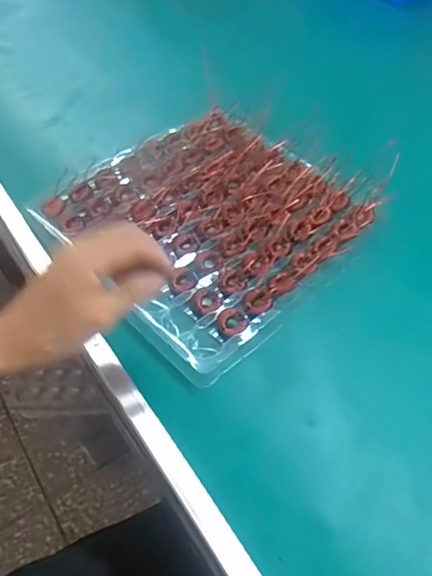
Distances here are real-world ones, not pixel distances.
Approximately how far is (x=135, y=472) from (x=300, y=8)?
982 millimetres

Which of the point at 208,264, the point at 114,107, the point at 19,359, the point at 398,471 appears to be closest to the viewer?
the point at 19,359

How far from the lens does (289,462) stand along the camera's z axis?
374mm

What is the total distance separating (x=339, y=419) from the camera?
396mm

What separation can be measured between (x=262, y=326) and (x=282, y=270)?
0.220 feet

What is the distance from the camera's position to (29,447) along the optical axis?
1.087 meters

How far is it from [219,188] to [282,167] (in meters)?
0.082

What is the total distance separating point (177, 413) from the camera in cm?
40.6

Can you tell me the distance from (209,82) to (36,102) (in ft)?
1.028

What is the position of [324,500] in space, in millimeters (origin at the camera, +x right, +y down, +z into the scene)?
(82, 160, 358)

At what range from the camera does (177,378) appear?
1.372ft

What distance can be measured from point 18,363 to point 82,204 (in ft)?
0.779

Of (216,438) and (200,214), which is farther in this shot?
(200,214)

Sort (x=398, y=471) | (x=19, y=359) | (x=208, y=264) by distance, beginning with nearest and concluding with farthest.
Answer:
(x=19, y=359)
(x=398, y=471)
(x=208, y=264)

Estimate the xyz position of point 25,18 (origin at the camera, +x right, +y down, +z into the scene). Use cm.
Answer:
(-30.2, -43.1, 79.2)

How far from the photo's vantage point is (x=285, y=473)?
0.369 metres

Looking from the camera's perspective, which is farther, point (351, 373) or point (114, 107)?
point (114, 107)

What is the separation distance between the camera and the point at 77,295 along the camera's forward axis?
1.095 ft

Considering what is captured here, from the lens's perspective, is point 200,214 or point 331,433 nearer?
point 331,433

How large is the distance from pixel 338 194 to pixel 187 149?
0.615ft

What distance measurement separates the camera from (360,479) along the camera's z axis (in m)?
0.367

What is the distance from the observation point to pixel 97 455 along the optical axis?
1.059 m

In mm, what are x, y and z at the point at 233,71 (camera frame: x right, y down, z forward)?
(32, -391, 862)
